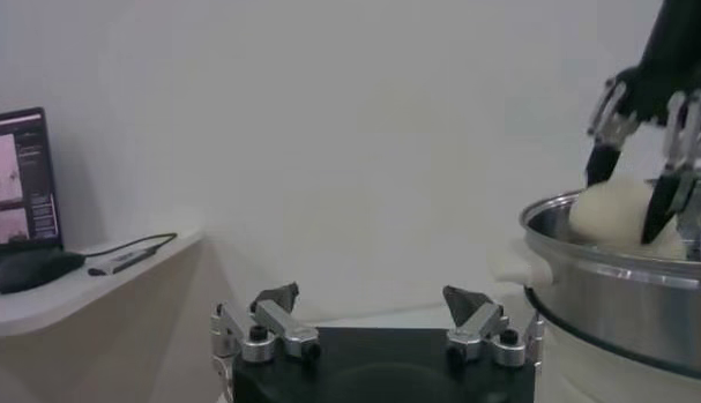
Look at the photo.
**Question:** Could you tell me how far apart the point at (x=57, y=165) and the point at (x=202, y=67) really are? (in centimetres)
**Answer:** 34.8

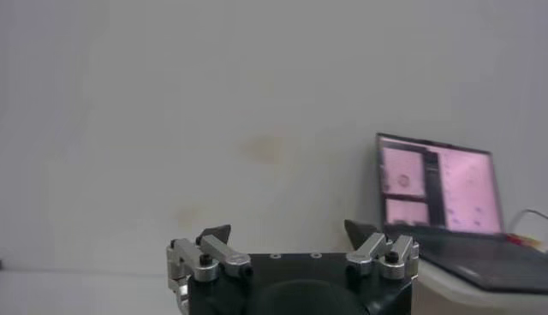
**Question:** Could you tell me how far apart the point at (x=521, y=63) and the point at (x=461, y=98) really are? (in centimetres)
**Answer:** 24.4

